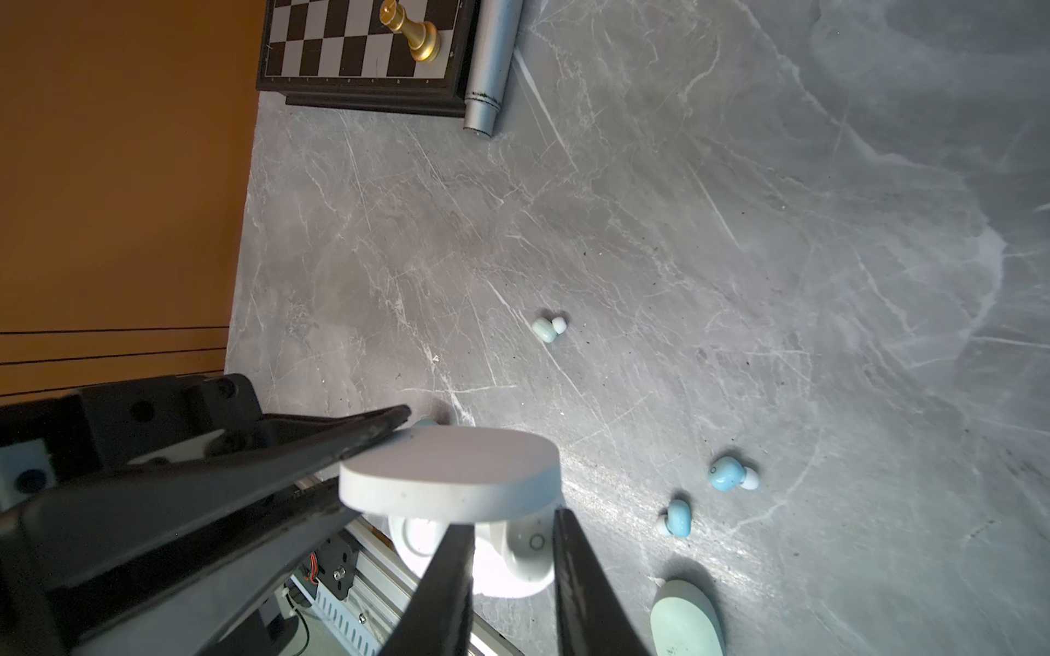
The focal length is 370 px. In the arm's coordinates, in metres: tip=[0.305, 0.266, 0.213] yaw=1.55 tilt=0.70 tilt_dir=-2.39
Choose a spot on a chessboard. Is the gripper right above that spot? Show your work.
Chessboard: pixel (333, 60)
Spot straight below the gripper: (509, 527)
Offset right in the image: about -0.295 m
Offset up in the image: about 0.301 m
Image right, in the arm's axes = (cos(yaw), sin(yaw)) = (cos(1.55), sin(1.55)) = (0.021, 1.000)
Image up, in the arm's axes = (-sin(yaw), cos(yaw)) = (-1.000, 0.021)
Move = offset right * image right + offset up * image up = -0.295 * (0.021, 1.000) + 0.301 * (-1.000, 0.021) = (-0.307, -0.289) m
Goal = tip + move = (0.305, 0.266) + (-0.307, -0.289) = (-0.002, -0.023) m
Distance to move = sqrt((-0.307)^2 + (-0.289)^2) = 0.422 m
Lined up (within 0.02 m)? 0.422 >= 0.02, so no
